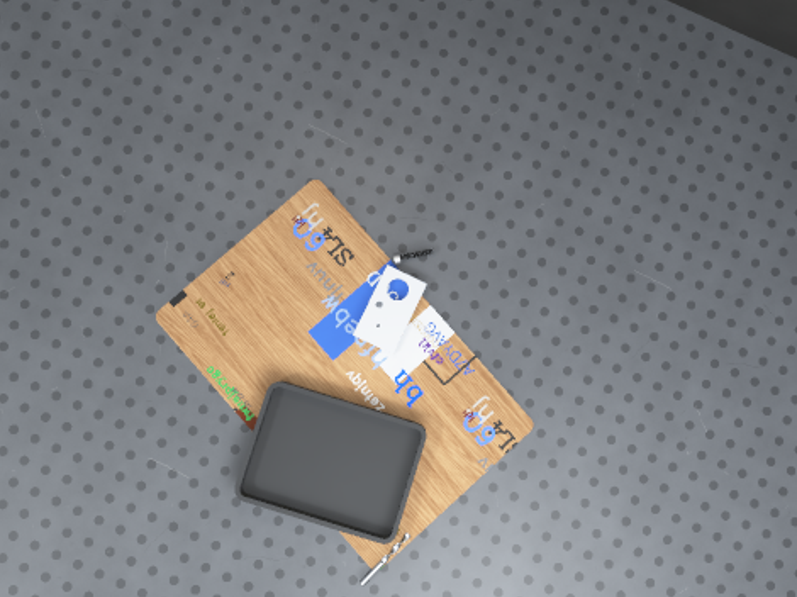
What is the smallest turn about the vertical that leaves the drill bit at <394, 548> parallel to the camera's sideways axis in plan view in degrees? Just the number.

45

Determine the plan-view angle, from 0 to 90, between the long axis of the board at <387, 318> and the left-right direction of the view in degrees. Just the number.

64

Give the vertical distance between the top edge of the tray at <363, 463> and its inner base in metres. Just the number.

0.019

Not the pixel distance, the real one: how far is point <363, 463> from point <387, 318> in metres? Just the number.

0.158

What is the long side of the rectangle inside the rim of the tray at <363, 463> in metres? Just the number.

0.166

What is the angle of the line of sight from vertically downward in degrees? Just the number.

3

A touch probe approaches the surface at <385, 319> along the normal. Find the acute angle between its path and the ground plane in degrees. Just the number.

88

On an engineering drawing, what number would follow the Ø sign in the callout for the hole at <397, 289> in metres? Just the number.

0.024

